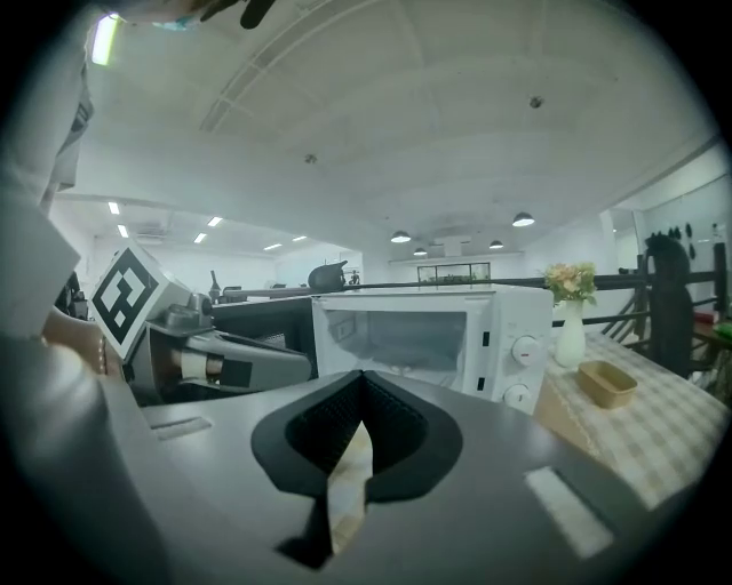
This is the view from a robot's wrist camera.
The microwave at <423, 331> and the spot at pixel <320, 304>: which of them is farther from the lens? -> The microwave at <423, 331> sits farther back.
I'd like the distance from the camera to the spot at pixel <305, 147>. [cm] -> Depth: 199.3 centimeters.
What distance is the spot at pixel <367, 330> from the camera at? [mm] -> It's about 570 millimeters away.
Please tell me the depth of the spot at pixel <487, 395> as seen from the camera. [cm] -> Looks like 21.0 centimeters.
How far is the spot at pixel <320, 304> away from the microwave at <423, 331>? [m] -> My estimate is 0.335 meters.
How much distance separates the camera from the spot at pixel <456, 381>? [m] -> 0.293 meters from the camera.
